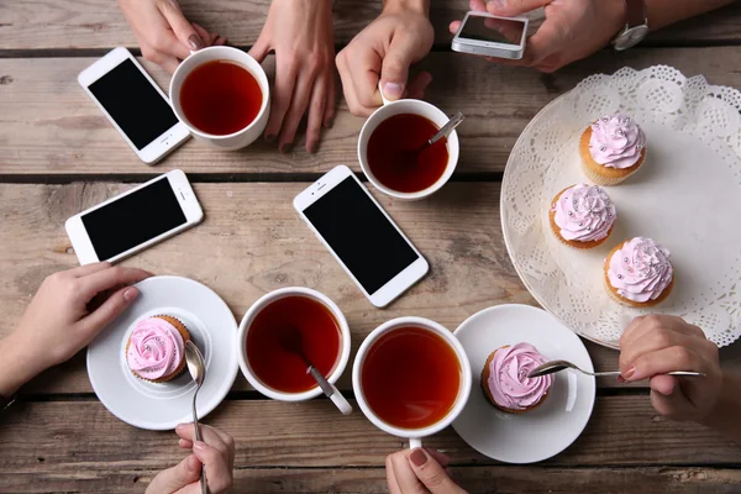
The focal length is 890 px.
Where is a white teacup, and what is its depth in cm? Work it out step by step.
Pixel: (462, 387)
Edge pixels: (401, 318), (421, 445)
Span in the image = sqrt((421 - 401)^2 + (445 - 318)^2) = 129 px
Physical span: about 10.5 cm
Depth = focal length * physical span / span in the image = 890 * 10.5 / 129 = 72.4 cm
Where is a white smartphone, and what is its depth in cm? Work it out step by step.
Pixel: (361, 236)
Edge pixels: (315, 182), (406, 289)
Span in the image = sqrt((406 - 315)^2 + (289 - 182)^2) = 140 px
Physical span: about 12.7 cm
Depth = focal length * physical span / span in the image = 890 * 12.7 / 140 = 80.7 cm
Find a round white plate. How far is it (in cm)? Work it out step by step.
Pixel: (544, 418)
Edge pixels: (515, 305), (532, 462)
Span in the image = sqrt((532 - 515)^2 + (462 - 305)^2) = 158 px
Physical span: about 13.5 cm
Depth = focal length * physical span / span in the image = 890 * 13.5 / 158 = 76.0 cm
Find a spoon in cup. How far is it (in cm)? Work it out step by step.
Pixel: (298, 348)
Edge pixels: (283, 327), (348, 414)
Span in the image = sqrt((348 - 283)^2 + (414 - 327)^2) = 109 px
Physical span: about 9.2 cm
Depth = focal length * physical span / span in the image = 890 * 9.2 / 109 = 75.1 cm
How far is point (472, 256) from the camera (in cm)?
80.8
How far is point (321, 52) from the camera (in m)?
0.82
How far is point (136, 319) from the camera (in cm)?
78.0
